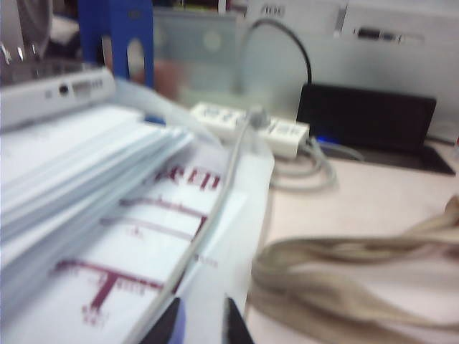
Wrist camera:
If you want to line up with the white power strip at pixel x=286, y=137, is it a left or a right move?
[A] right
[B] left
A
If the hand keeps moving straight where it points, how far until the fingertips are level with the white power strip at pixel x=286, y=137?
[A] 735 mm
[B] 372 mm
B
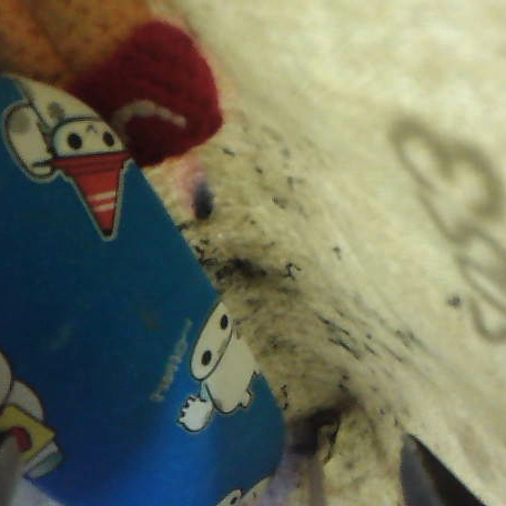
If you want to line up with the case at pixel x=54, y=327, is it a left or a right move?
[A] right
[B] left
B
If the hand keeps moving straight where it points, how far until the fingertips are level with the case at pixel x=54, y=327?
11 mm
